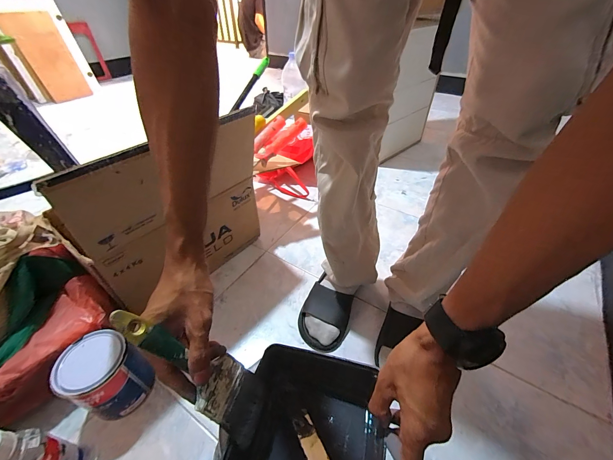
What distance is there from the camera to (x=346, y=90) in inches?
14.01

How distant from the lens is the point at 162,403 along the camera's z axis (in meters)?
0.517

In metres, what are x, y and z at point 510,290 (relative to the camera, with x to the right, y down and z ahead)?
(0.156, 0.047, 0.212)

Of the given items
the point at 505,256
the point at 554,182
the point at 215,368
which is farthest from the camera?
the point at 215,368

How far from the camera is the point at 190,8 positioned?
0.799 feet

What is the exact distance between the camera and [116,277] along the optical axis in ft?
1.761

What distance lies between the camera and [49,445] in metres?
0.387

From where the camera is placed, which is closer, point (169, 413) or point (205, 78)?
point (205, 78)

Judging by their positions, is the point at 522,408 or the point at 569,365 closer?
the point at 522,408

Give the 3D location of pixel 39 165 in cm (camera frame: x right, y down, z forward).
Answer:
(-111.8, -26.7, 115.9)

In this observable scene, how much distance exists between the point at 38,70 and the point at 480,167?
2.357 meters

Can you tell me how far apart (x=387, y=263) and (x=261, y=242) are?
14.64 inches

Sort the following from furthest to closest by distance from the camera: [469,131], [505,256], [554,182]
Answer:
1. [469,131]
2. [505,256]
3. [554,182]

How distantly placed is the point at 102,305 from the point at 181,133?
45.0 cm

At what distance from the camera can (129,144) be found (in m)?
2.098

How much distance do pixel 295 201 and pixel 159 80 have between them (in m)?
0.734

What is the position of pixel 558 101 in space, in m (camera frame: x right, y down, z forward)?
(0.261, -0.133, 0.286)

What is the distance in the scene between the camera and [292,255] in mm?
793

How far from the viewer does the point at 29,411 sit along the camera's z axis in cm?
48.7

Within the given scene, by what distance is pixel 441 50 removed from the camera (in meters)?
0.366

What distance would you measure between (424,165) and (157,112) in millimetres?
1196

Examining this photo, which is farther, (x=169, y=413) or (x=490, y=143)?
(x=169, y=413)

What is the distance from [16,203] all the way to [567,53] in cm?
140.0
